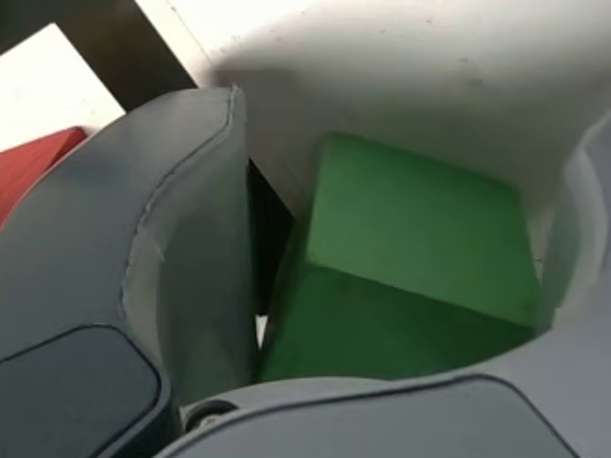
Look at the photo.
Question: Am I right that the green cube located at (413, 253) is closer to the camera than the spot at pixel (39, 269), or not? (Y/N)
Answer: N

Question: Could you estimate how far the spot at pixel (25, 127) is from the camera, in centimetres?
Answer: Maybe 15.8 centimetres.

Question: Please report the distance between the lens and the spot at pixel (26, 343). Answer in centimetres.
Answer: Somewhere near 7.5 centimetres.

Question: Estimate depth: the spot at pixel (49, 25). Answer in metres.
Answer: It's roughly 0.140 metres from the lens.

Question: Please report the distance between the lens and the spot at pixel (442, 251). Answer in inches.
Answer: Close to 5.0 inches.

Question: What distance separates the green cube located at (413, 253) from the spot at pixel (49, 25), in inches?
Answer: About 3.3 inches, straight-line.

